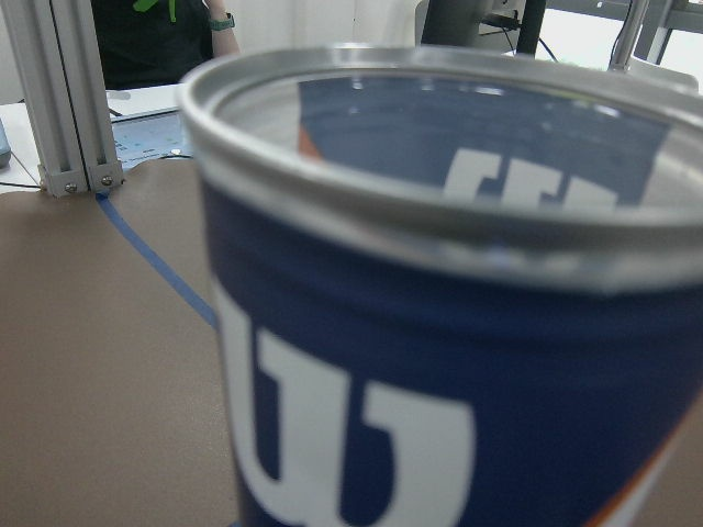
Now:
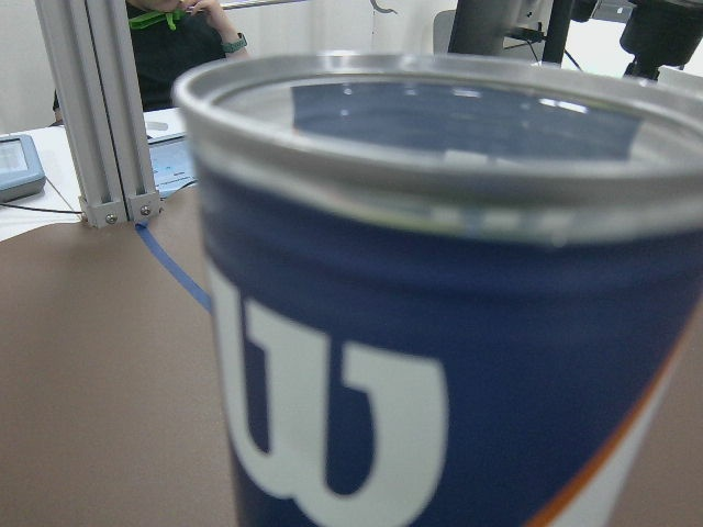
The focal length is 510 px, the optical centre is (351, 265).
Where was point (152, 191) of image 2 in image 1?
[113, 162]
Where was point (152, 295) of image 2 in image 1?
[108, 262]
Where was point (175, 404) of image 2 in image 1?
[124, 365]
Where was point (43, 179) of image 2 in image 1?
[8, 153]
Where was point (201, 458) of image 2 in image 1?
[147, 415]
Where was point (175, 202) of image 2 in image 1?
[138, 173]
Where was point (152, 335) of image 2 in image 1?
[105, 300]
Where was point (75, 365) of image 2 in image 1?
[25, 326]
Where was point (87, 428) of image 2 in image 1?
[33, 386]
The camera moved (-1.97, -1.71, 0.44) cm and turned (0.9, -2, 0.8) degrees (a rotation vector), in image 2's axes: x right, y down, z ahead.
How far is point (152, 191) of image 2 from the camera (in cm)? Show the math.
Match in image 1: (113, 162)
Lens distortion: small
With the camera's turn undone = (113, 162) rotated by (-0.9, 2, -0.8) degrees = (134, 175)
Shift in x = 134 - 152 = -18 px
Pixels from centre = 134 - 351 = -217 px
Depth = (focal length * move right - pixels from centre * move ahead) / shift = (510 * (-1.97) - (-217) * 0.44) / (-18) = (-1004.7 - (-95.48)) / (-18) = -909.22 / (-18) = 50.5 cm
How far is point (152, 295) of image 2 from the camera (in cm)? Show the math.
Match in image 1: (108, 262)
Lens distortion: small
With the camera's turn undone = (108, 262) rotated by (-0.9, 2, -0.8) degrees = (130, 273)
Shift in x = 130 - 152 = -22 px
Pixels from centre = 130 - 351 = -221 px
Depth = (focal length * move right - pixels from centre * move ahead) / shift = (510 * (-1.97) - (-221) * 0.44) / (-22) = (-1004.7 - (-97.24)) / (-22) = -907.46 / (-22) = 41.2 cm
